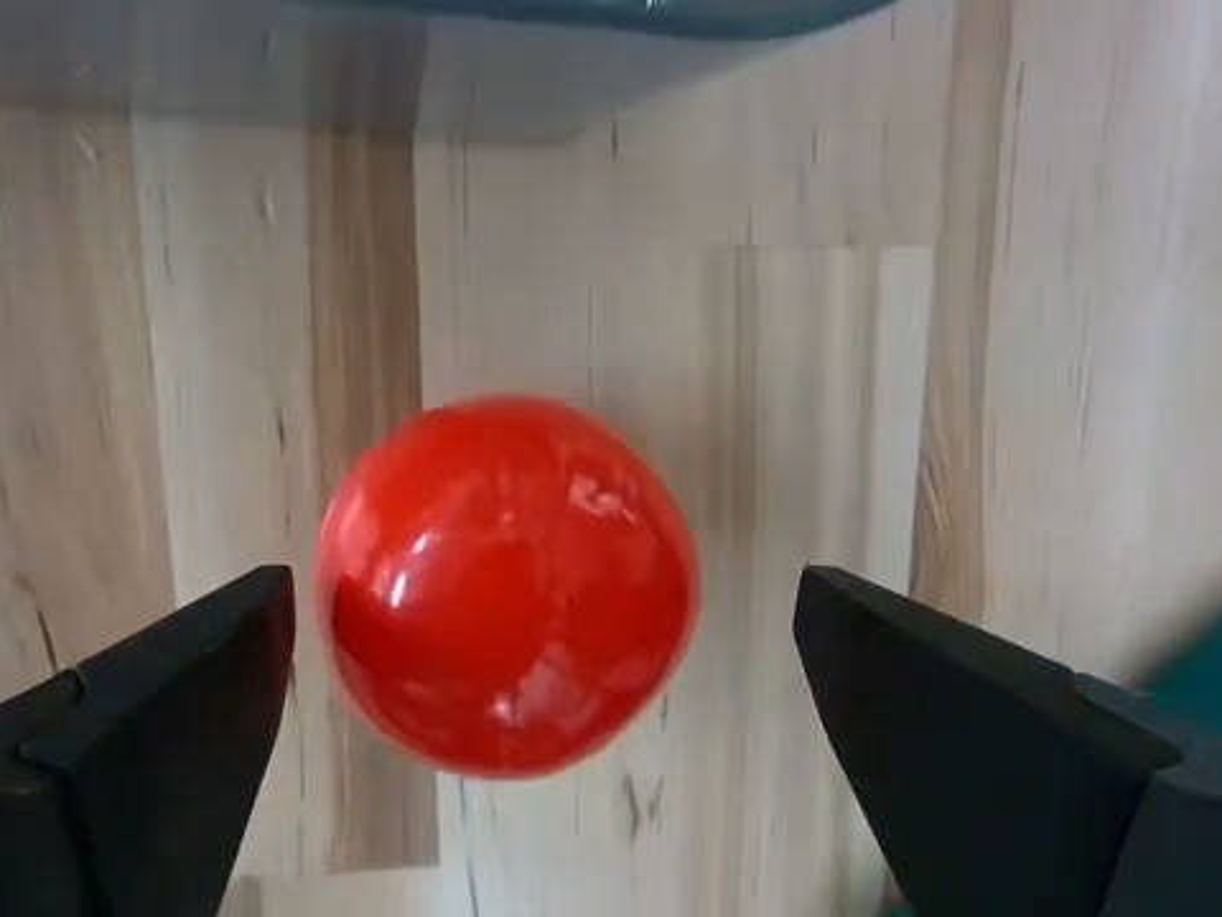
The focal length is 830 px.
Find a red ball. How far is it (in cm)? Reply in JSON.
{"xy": [510, 589], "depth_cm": 10.4}
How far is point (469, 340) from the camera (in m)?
0.139
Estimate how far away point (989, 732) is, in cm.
7.3
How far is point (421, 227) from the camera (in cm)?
13.5
